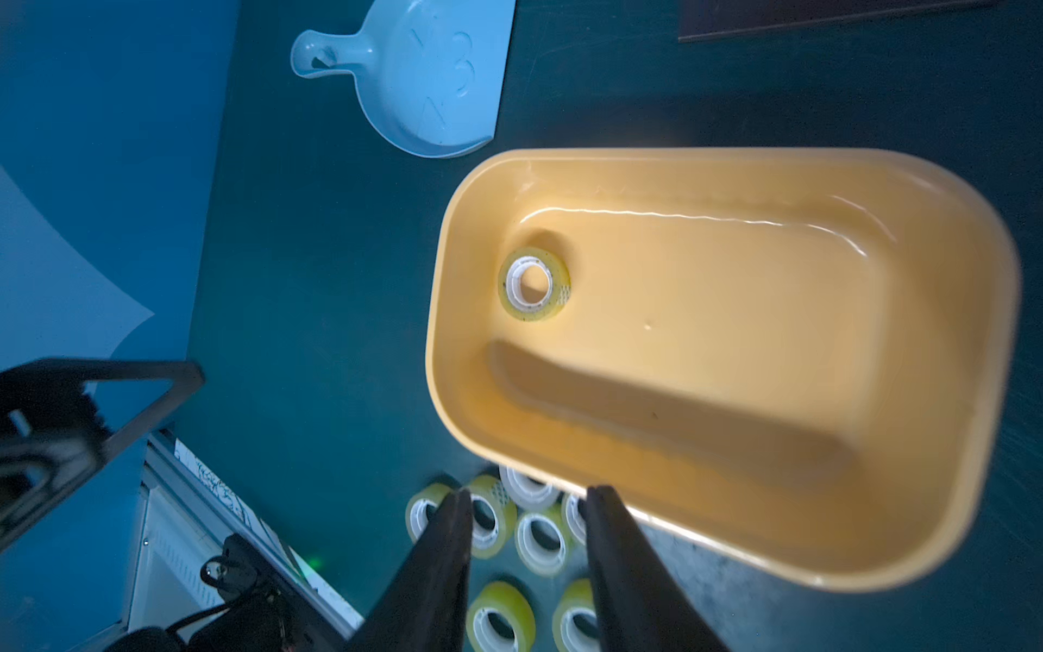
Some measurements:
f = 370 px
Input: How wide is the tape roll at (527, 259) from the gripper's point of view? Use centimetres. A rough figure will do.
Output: 5 cm.
